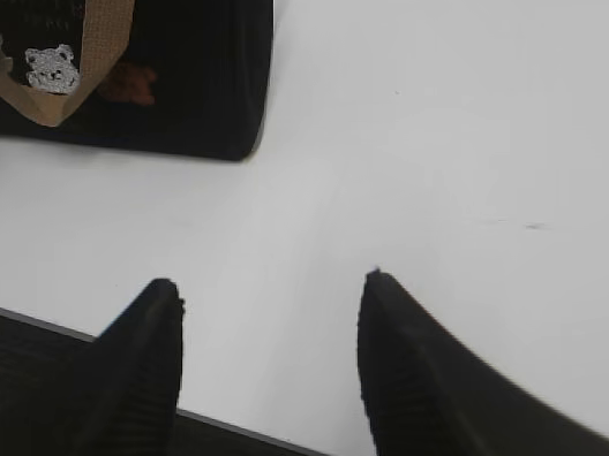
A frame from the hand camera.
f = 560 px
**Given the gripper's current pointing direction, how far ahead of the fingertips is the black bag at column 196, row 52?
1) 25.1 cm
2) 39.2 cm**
1

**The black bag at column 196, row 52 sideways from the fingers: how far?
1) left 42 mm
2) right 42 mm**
1

